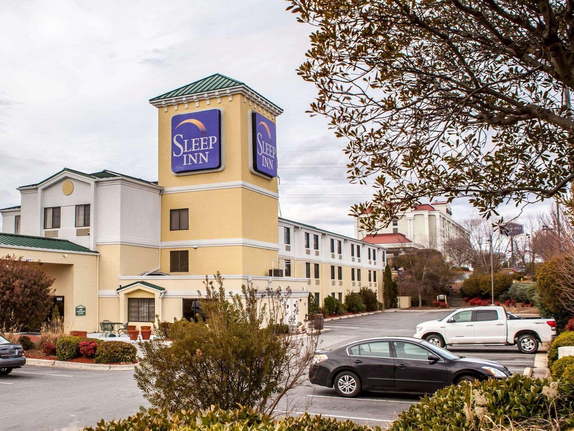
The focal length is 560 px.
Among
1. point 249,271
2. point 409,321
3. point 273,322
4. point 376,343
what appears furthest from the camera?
point 409,321

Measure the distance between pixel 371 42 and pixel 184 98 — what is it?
3296 centimetres

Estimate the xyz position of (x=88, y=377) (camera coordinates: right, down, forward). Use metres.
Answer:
(-6.49, 5.30, 17.76)

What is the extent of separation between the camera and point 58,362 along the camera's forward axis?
20.7 meters

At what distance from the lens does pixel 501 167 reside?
18.7 ft

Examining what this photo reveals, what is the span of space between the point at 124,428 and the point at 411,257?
67233 mm

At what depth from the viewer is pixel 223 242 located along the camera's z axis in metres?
35.8

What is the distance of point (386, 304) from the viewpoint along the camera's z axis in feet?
231

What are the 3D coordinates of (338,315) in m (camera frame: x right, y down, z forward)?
(5.01, 9.88, 55.40)

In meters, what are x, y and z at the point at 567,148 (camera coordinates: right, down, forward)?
(2.90, -0.69, 6.10)

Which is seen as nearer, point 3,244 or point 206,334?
point 206,334

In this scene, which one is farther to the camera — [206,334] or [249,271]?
[249,271]

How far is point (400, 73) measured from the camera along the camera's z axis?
582 cm

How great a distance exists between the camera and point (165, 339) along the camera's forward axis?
26.2ft

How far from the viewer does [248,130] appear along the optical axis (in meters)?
36.7

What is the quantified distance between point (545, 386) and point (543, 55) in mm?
2670

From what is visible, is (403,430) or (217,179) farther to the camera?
(217,179)

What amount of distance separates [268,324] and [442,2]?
4.34m

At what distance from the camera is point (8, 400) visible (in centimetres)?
1338

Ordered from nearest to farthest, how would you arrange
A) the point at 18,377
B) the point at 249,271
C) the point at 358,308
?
the point at 18,377 < the point at 249,271 < the point at 358,308

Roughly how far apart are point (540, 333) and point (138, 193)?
2452 cm

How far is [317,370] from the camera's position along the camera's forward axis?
46.0 feet

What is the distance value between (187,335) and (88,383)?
11.2 m
